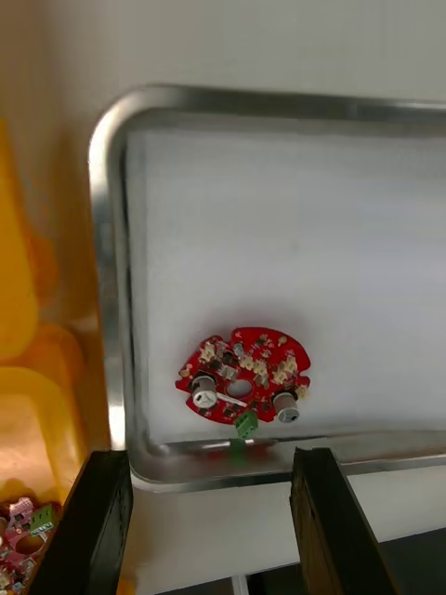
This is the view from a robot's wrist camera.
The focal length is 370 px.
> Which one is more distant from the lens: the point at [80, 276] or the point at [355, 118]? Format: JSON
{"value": "point at [80, 276]"}
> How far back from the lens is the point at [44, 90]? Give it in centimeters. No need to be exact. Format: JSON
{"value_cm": 19}
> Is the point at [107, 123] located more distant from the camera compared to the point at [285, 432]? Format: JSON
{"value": false}
